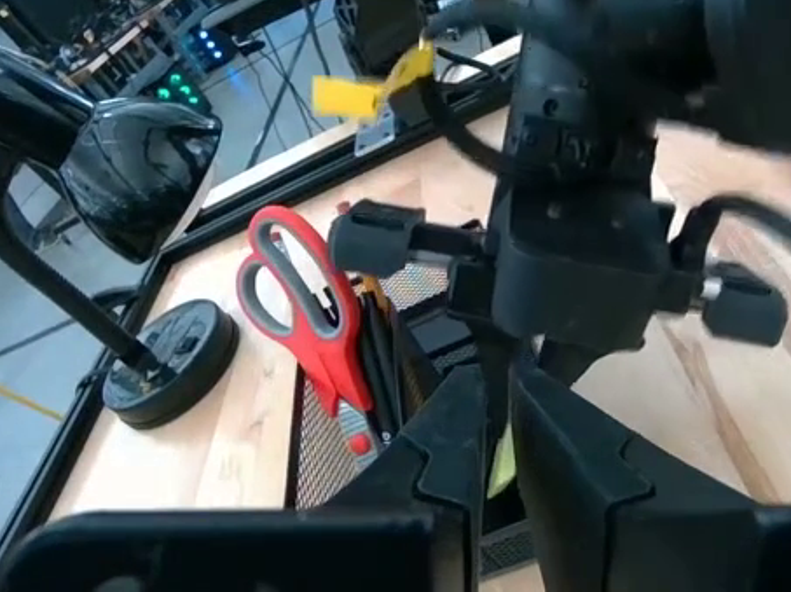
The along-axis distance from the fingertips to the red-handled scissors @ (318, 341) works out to 5.0 in.
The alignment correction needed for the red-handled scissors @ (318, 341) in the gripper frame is 2.5 in to the left and 2.1 in down.
